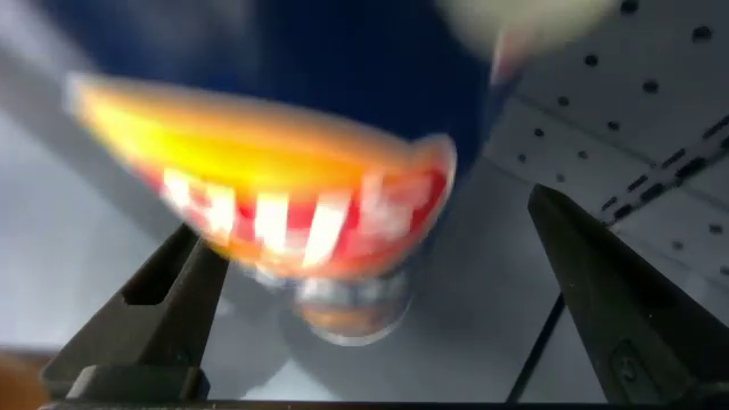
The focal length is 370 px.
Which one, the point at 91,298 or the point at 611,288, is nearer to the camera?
the point at 611,288

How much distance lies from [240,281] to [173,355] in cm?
16.0

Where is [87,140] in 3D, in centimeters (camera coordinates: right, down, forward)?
(-22.2, -5.2, 29.9)

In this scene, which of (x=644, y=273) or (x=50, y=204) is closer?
(x=644, y=273)

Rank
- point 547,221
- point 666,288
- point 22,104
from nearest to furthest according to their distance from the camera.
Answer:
point 666,288, point 547,221, point 22,104

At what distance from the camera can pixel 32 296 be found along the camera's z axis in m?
0.241

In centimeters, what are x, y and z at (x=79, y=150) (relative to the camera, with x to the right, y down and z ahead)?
(-22.5, -4.3, 29.5)

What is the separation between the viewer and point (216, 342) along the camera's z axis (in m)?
0.212

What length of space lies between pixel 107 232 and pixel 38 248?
0.155 feet

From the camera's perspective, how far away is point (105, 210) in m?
0.269

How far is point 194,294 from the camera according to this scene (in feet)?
0.277

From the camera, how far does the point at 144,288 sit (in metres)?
0.080

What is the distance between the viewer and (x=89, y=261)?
25.1 cm

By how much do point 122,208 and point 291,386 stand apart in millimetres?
179

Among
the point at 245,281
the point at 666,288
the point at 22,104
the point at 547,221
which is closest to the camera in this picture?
the point at 666,288

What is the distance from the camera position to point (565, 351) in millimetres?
187

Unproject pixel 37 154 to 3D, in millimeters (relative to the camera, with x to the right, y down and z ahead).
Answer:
(-259, -40, 296)

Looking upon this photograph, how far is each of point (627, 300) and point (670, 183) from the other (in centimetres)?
14.9

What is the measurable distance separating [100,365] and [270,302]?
0.162 metres

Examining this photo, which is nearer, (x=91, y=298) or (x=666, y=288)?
(x=666, y=288)

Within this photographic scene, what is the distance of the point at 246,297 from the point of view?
0.739 ft

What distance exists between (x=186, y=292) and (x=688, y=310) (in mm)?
102

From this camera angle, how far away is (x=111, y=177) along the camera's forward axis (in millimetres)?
281
